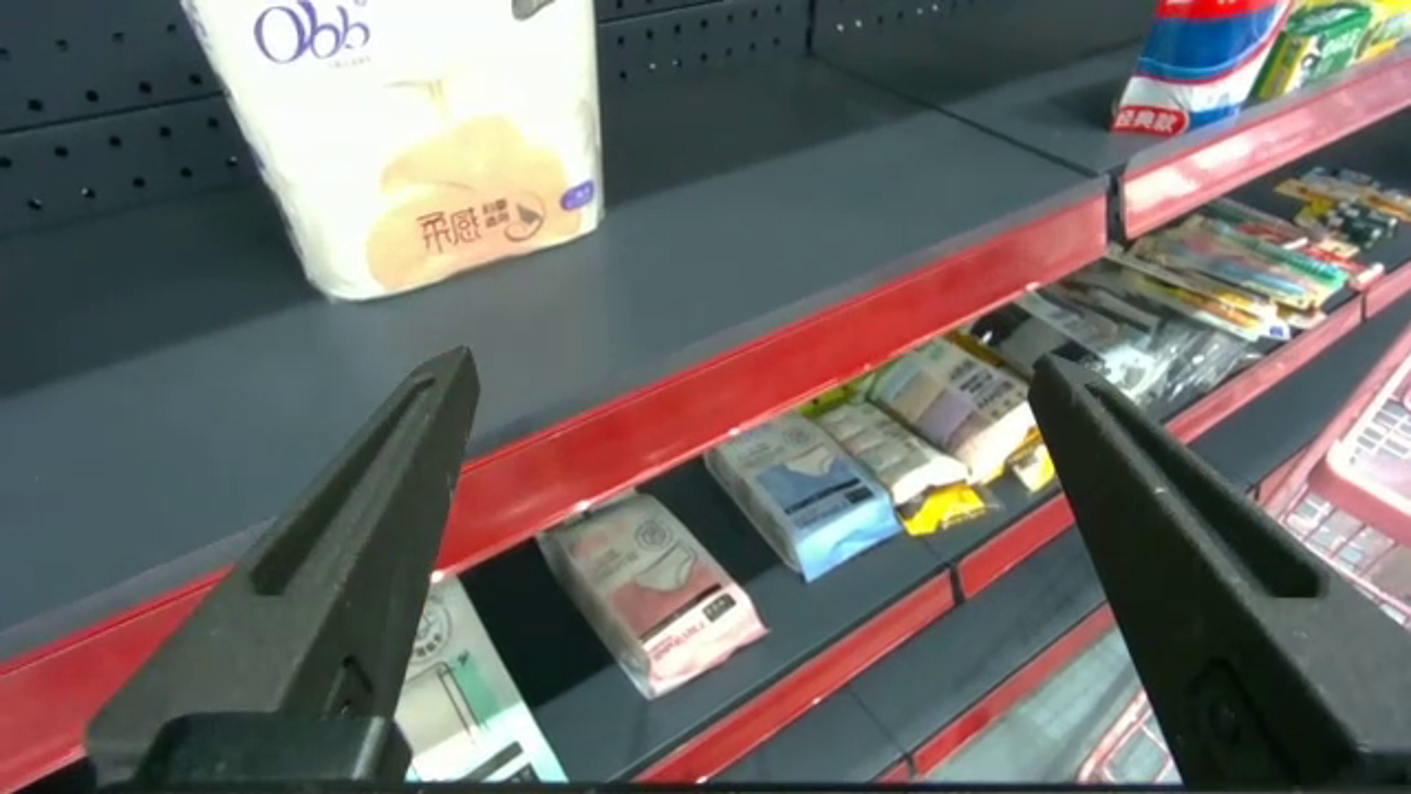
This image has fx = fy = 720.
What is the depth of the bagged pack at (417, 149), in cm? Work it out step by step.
Real size ≈ 16.0 cm
Endpoints: (252, 149), (598, 149)
Size in the image = 598 - 252 = 346 px
Distance = focal length * real size / size in the image = 720 * 16.0 / 346 = 33.3 cm
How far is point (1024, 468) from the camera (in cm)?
80.4
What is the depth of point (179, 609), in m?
0.263
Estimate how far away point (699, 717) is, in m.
0.634
